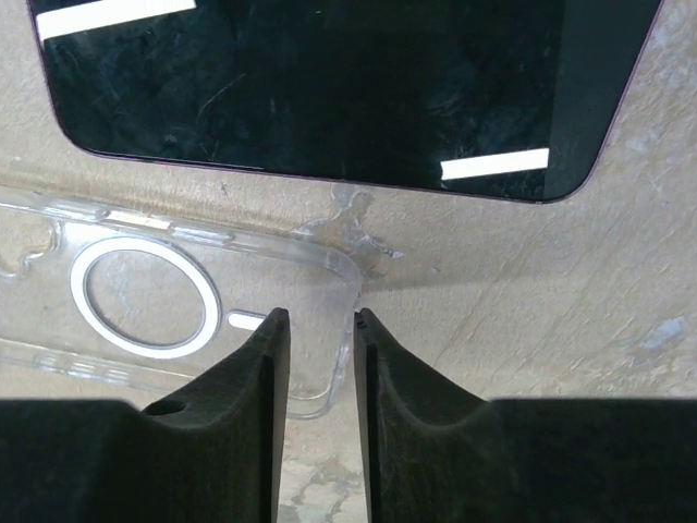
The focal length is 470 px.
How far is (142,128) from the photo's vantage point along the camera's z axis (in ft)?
0.415

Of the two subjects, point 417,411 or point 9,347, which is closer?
point 417,411

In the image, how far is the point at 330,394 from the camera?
188 mm

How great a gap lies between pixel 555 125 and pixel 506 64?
20mm

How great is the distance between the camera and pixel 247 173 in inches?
5.61

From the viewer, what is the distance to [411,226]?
14.7 centimetres

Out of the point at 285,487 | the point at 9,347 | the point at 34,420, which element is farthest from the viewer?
the point at 285,487

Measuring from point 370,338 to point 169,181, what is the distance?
0.270ft

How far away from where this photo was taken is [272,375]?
9.7cm

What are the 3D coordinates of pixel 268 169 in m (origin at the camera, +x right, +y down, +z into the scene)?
(-0.022, -0.025, 0.131)

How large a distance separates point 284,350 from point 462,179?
2.58 inches

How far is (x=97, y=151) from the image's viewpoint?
13.1 cm

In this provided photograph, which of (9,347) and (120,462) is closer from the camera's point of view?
(120,462)

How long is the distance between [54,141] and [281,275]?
81 mm

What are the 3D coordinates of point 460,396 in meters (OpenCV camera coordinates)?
(0.019, 0.023, 0.081)

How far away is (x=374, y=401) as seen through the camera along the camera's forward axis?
89mm

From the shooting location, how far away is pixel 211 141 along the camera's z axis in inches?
5.03

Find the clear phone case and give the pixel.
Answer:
[129, 294]
